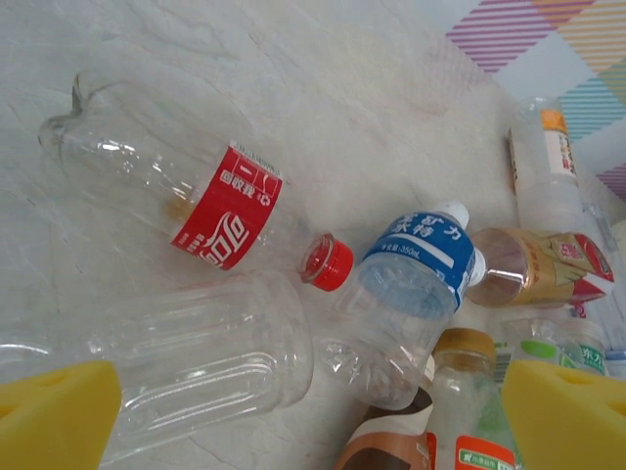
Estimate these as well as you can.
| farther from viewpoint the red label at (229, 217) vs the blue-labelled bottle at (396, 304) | the blue-labelled bottle |
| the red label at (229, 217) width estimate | 1.2 inches |
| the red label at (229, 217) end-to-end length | 2.2 inches |
